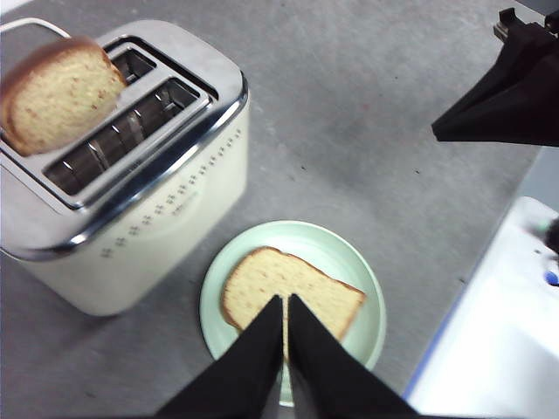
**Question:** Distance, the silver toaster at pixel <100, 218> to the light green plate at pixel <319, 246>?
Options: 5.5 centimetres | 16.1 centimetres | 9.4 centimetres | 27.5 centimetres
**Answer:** 27.5 centimetres

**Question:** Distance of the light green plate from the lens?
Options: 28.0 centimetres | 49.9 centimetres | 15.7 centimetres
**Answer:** 49.9 centimetres

